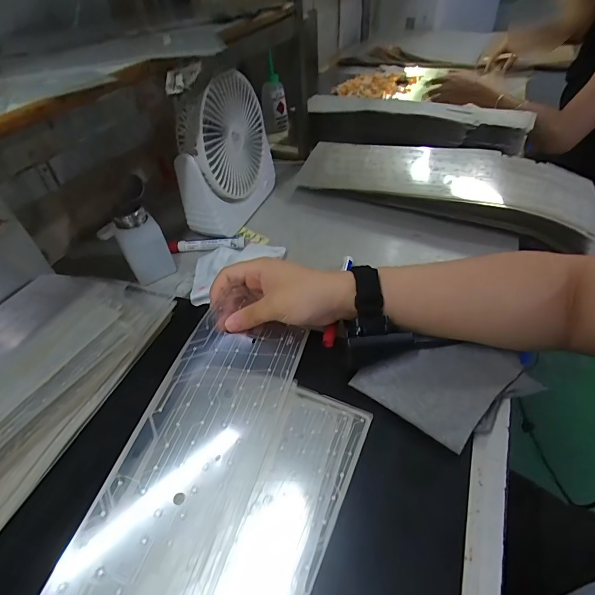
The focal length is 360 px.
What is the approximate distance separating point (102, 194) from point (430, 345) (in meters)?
0.601

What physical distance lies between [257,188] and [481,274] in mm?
386

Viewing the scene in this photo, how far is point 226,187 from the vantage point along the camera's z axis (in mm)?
516

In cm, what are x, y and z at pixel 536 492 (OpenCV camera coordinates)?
(33.5, 27.3, 50.8)

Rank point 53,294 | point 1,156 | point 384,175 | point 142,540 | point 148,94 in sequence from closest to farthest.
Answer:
1. point 1,156
2. point 142,540
3. point 148,94
4. point 53,294
5. point 384,175

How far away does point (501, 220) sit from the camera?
0.492m

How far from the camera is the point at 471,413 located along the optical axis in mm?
315

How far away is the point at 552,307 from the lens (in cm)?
33.8

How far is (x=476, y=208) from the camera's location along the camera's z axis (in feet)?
1.625

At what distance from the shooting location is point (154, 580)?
256 millimetres

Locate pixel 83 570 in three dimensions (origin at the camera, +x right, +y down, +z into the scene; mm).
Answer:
(-152, 193, 257)

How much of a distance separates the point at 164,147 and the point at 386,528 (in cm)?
65.4

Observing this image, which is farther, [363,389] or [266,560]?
[363,389]

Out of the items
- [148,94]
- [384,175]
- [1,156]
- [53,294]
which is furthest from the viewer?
[384,175]

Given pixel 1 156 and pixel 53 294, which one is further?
pixel 53 294

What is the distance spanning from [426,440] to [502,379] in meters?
0.102

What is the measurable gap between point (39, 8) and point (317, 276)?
1.731 feet

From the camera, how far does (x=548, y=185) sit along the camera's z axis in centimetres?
50.1

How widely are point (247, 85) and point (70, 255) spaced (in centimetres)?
36.1

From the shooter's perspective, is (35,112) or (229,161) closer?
(35,112)

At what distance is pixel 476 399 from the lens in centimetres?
32.6

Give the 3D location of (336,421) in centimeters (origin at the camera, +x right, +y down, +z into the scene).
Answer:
(3.5, 11.2, 32.9)

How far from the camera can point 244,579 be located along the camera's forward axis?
251 millimetres
